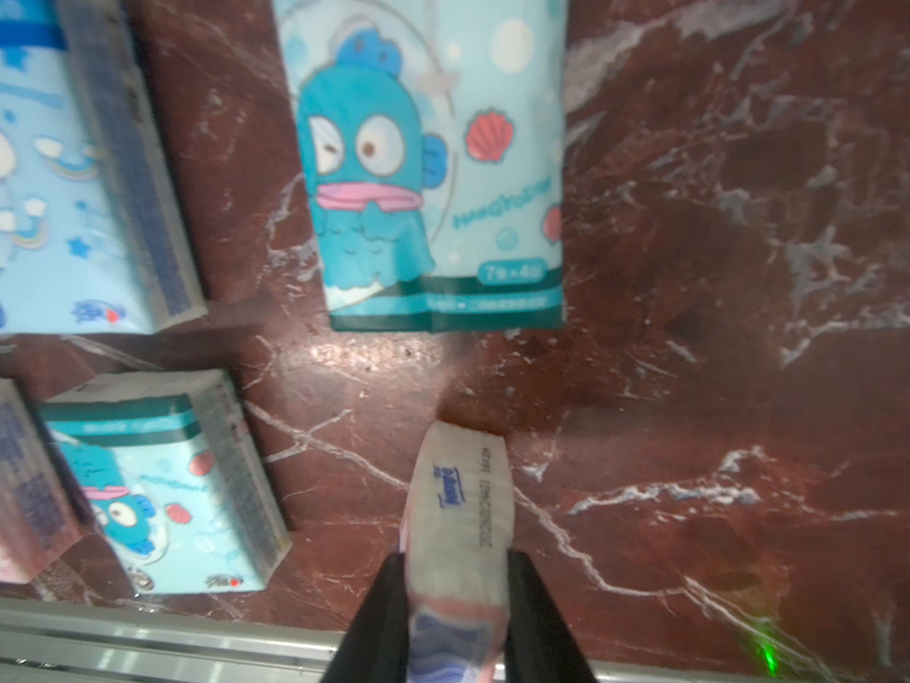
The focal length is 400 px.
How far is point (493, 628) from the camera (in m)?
0.081
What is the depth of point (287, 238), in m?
0.117
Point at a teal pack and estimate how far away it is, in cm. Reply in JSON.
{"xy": [426, 83], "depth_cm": 7.0}
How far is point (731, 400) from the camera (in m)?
0.114
